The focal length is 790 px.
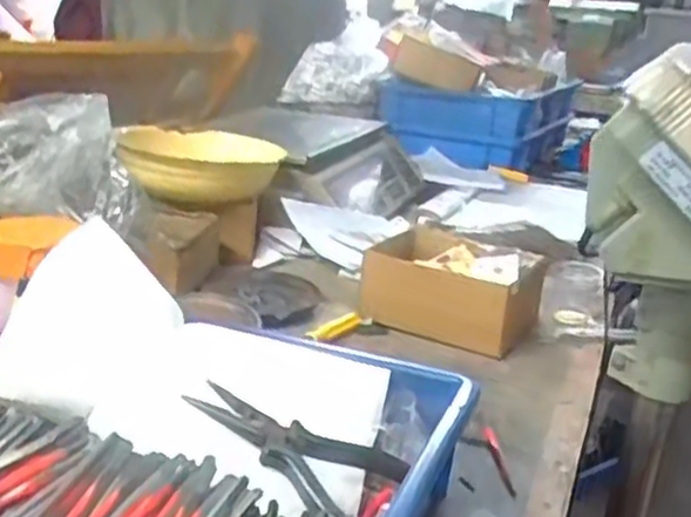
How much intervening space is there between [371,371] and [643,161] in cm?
21.3

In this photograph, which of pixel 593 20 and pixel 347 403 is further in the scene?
pixel 593 20

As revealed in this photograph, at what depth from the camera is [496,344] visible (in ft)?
2.298

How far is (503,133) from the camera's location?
133.1 centimetres

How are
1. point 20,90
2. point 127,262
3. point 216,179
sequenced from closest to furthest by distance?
point 127,262 → point 216,179 → point 20,90

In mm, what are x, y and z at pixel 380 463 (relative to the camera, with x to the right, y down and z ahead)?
(22, 129, 496)

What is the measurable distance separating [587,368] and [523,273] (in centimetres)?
10.2

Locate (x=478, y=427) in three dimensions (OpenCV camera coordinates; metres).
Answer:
(0.102, 0.130, 0.610)

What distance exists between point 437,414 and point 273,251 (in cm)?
44.9

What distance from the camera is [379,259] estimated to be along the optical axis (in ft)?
2.354

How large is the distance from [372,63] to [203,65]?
385 millimetres

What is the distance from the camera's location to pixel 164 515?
390 mm

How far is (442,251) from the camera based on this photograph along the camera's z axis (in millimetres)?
804

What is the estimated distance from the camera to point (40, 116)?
763mm

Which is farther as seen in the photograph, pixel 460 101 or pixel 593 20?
pixel 593 20

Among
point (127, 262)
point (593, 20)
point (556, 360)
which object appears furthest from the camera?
point (593, 20)

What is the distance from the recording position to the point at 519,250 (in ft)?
2.574

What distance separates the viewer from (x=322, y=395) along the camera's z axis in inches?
20.50

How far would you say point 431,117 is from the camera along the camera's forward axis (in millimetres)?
1378

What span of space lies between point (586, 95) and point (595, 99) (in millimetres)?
96

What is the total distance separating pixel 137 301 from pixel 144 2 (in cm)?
101.0

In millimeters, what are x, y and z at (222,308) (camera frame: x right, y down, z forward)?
(-110, 45, 707)

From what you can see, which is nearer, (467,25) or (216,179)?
(216,179)
